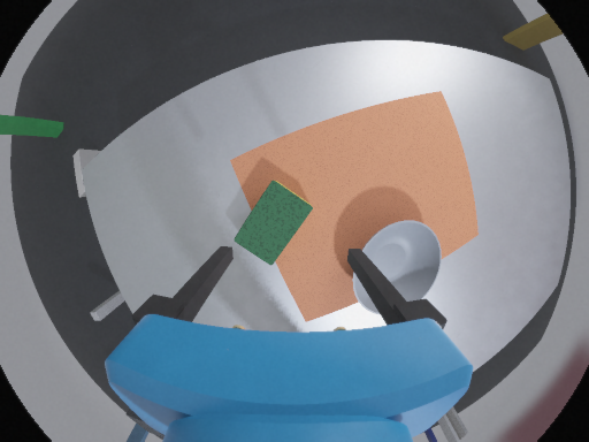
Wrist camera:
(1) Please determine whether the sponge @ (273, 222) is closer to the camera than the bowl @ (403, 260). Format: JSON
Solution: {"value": true}
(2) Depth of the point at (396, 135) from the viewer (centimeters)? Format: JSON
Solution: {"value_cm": 29.1}
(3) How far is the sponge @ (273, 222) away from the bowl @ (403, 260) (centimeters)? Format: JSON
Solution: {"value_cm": 24.1}
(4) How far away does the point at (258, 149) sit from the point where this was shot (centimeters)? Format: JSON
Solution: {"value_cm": 29.7}
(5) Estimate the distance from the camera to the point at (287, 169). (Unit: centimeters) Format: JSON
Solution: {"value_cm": 30.3}
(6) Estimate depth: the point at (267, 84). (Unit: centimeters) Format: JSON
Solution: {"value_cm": 27.6}
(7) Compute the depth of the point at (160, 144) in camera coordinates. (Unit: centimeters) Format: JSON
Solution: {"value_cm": 29.1}
